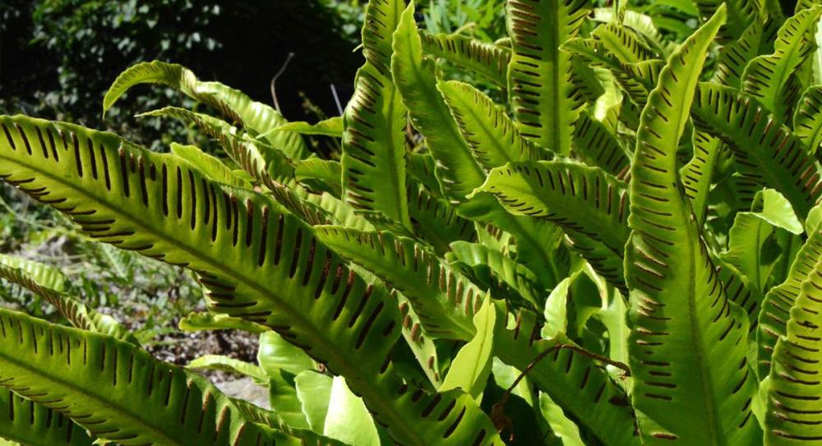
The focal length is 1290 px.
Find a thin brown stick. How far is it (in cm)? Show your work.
Location: (530, 366)
Edge pixels: (491, 411), (601, 355)
Apparent size = sqrt((601 - 491)^2 + (411 - 355)^2) = 123 px
True size: about 7.7 cm
Depth = focal length * true size / apparent size = 1290 * 7.7 / 123 = 80.8 cm
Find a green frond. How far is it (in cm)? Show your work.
Location: (213, 98)
Edge pixels: (126, 71), (305, 144)
Apparent size = sqrt((305 - 126)^2 + (144 - 71)^2) = 193 px
True size: about 17.6 cm
Depth = focal length * true size / apparent size = 1290 * 17.6 / 193 = 117.6 cm
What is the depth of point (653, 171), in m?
0.725
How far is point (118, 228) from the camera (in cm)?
69.4
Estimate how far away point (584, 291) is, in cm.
94.7
